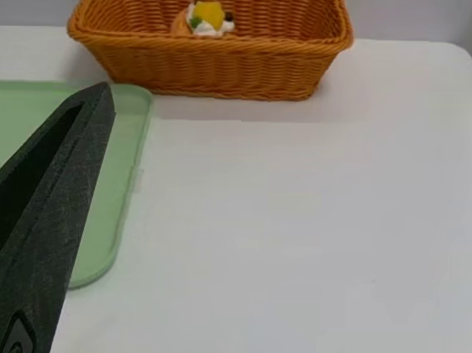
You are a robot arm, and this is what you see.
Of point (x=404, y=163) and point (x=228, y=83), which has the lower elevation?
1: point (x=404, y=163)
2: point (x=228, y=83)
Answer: 1
